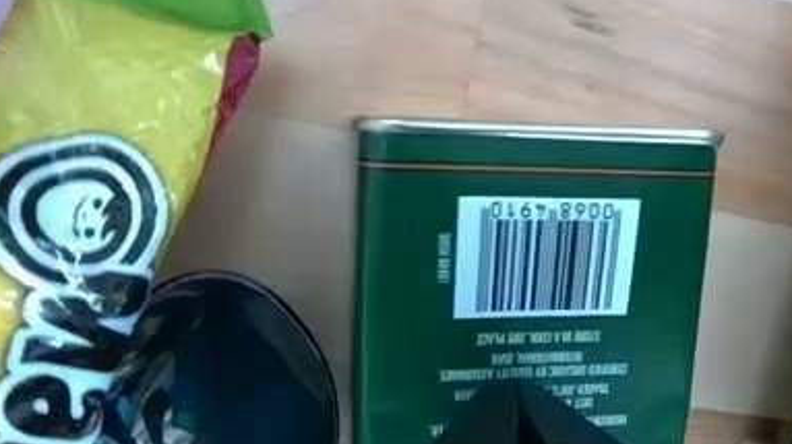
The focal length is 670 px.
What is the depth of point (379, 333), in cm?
10.5
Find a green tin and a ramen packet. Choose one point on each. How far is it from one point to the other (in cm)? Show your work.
Green tin: pixel (538, 222), depth ~ 10.3 cm
Ramen packet: pixel (23, 69), depth ~ 8.5 cm
Gap across the image ~ 7.0 cm
Depth gap = 10.3 - 8.5 = 1.8 cm
Straight-line distance = sqrt(gap across the image**2 + depth gap**2) = sqrt(7.0**2 + 1.8**2) = 7.2 cm
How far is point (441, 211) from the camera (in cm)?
10.1
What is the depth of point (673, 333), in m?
0.112
